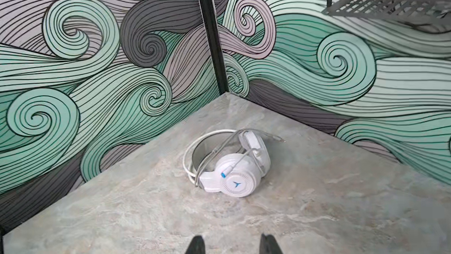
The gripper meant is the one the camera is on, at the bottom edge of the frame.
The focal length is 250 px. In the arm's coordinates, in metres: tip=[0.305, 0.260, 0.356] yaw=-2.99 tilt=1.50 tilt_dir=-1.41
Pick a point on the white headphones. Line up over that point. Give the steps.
White headphones: at (239, 168)
Where the gripper would land: below the picture
Error right in the picture ~ -0.015 m
Error up in the picture ~ 0.310 m
Picture right, in the arm's axes = (cos(yaw), sin(yaw)) = (cos(-2.99), sin(-2.99)) = (-0.989, -0.151)
Picture up, in the arm's axes = (-sin(yaw), cos(yaw)) = (0.151, -0.989)
Move = error right * picture right + error up * picture up = -0.015 * (-0.989, -0.151) + 0.310 * (0.151, -0.989) = (0.062, -0.304) m
Target = tip + move = (0.305, 0.260) + (0.062, -0.304) = (0.367, -0.044) m
Length of the move = sqrt(0.062**2 + (-0.304)**2) = 0.310 m
Lined up already (within 0.02 m)? 0.310 >= 0.02, so no
